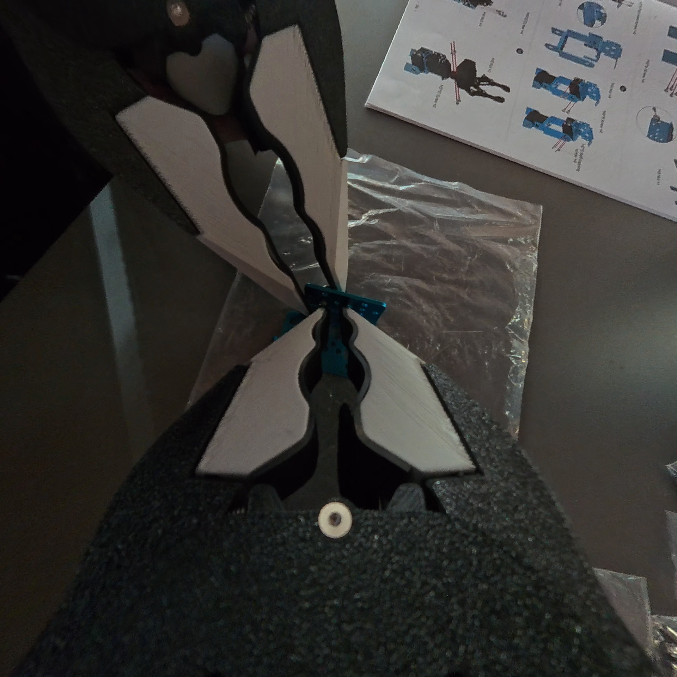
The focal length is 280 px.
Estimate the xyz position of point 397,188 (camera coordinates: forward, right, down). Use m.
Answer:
(0.185, 0.039, -0.098)

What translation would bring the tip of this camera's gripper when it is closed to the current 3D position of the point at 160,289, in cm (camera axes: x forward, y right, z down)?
(0.6, -9.8, -1.2)

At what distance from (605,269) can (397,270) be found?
0.139 meters

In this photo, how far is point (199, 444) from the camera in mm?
69

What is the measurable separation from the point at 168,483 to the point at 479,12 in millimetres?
363

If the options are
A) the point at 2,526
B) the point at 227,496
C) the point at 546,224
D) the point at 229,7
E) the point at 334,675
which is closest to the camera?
the point at 334,675

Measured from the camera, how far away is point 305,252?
17.0 centimetres

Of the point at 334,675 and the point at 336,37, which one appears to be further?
the point at 336,37

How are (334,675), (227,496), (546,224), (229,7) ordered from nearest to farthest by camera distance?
1. (334,675)
2. (227,496)
3. (229,7)
4. (546,224)

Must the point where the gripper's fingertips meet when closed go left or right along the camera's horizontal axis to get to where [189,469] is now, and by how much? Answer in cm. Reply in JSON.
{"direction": "left", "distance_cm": 3.3}

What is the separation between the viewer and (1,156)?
0.150 metres

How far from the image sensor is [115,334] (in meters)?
0.150

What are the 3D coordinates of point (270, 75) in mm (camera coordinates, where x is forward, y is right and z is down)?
(96, -23, -89)

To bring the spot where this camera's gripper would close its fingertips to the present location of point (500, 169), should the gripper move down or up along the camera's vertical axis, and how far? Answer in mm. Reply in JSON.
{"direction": "up", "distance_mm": 102}

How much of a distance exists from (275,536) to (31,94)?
0.841ft

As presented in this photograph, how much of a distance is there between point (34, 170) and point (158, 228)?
0.072 metres

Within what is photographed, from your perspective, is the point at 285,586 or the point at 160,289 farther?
the point at 160,289

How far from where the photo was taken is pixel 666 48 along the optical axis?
0.752 ft

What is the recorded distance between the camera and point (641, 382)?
0.559ft

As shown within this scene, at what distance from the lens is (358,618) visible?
0.041 meters

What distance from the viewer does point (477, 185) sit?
0.630 ft

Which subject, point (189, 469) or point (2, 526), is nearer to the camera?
point (189, 469)

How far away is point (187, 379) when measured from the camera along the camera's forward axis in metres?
0.149

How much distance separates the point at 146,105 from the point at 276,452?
0.113 metres

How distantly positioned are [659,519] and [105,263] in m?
0.333

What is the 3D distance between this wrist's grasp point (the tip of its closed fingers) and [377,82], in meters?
0.176

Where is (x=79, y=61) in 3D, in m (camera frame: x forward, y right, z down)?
(0.082, -0.075, -0.080)
